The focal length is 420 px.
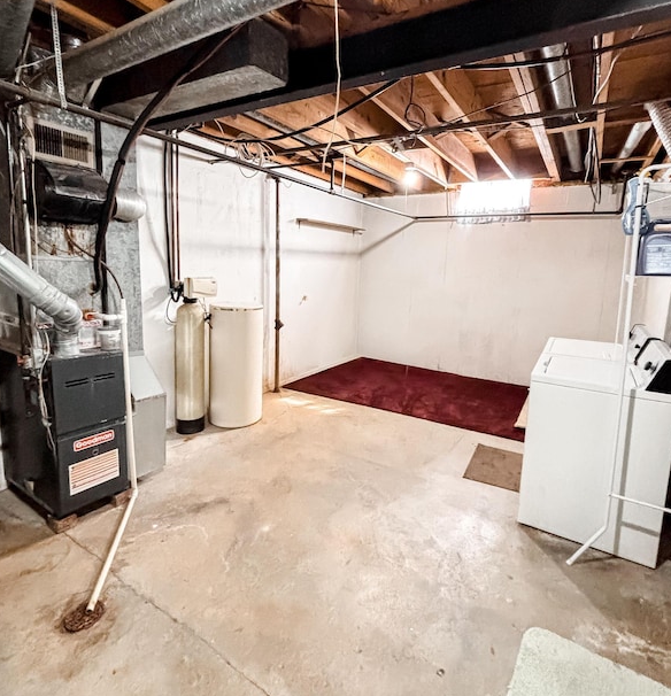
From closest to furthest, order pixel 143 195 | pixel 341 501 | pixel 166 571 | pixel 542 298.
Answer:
1. pixel 166 571
2. pixel 341 501
3. pixel 143 195
4. pixel 542 298

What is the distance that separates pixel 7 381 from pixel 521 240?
4.99m

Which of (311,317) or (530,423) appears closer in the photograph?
(530,423)

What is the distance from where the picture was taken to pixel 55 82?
2.10 metres

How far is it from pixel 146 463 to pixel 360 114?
2.83 metres

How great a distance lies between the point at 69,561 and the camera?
6.46ft

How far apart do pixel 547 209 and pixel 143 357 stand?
14.7 ft

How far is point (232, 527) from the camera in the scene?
2.24 metres

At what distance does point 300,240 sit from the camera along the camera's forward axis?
4783mm

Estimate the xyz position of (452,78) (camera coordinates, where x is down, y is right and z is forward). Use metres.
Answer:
(-1.54, 0.67, 2.37)

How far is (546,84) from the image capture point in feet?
6.67

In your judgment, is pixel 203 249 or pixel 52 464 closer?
pixel 52 464

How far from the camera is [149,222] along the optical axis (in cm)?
314

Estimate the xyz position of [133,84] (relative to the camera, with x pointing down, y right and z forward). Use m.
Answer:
(-1.33, -1.01, 2.13)

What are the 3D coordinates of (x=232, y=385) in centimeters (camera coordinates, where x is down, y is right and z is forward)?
(30, -84, 344)

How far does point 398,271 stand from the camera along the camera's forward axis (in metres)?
5.83

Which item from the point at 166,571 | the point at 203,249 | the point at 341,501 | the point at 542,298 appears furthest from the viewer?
the point at 542,298

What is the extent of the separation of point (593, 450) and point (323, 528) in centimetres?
143

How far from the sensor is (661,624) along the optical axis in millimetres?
1652

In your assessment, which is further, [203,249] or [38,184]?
[203,249]

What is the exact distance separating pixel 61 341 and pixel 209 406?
160cm

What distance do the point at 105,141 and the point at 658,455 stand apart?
3408mm

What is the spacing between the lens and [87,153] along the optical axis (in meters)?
2.49
